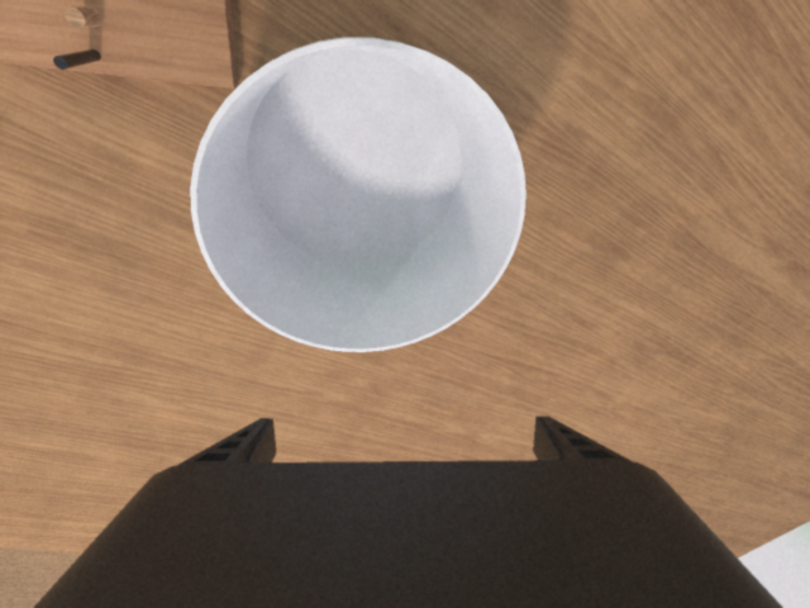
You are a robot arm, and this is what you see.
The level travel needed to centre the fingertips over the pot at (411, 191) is 3.0cm.
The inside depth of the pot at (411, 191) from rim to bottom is 10.4cm.
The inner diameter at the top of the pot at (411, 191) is 18.7cm.
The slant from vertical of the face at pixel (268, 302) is 3 degrees.
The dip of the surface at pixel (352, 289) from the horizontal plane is 83 degrees.
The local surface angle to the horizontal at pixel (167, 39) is 0 degrees.
